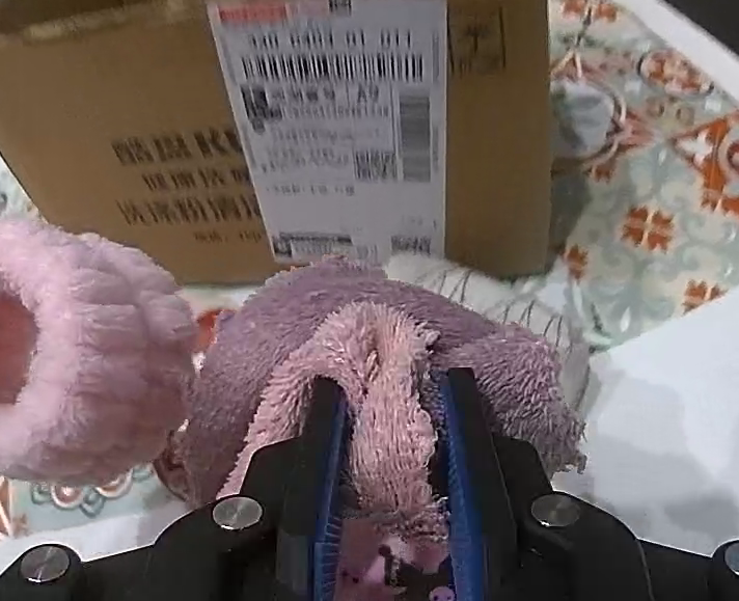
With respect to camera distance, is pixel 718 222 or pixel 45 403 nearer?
pixel 45 403

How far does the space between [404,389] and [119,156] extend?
0.570 feet

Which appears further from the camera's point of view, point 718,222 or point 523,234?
point 718,222

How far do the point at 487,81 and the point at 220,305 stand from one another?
0.548 ft

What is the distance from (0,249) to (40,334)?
0.03m

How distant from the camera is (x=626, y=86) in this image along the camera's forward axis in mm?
337

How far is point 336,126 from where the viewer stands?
210 mm

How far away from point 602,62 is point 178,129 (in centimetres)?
26.5

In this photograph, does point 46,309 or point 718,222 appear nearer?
point 46,309

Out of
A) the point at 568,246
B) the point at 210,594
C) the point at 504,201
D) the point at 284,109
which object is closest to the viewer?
the point at 210,594

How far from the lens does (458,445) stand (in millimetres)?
93

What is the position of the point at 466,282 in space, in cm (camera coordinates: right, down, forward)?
(3.6, -0.6, 23.9)

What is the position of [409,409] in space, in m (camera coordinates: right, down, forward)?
(0.007, 0.019, 0.109)

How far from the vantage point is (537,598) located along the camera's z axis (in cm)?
6.7

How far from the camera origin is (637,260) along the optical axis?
0.27 metres

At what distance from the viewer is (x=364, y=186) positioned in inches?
9.16

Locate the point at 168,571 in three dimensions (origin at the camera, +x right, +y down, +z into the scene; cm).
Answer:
(-2.3, 3.2, 6.8)

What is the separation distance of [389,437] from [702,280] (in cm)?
20.5

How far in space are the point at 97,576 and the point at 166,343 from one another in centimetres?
7.2

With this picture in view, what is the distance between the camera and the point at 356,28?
0.583 feet

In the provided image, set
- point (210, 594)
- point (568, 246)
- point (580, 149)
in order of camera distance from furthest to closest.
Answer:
point (580, 149), point (568, 246), point (210, 594)

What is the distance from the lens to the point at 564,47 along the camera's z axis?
37.1 cm

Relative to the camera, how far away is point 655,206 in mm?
281
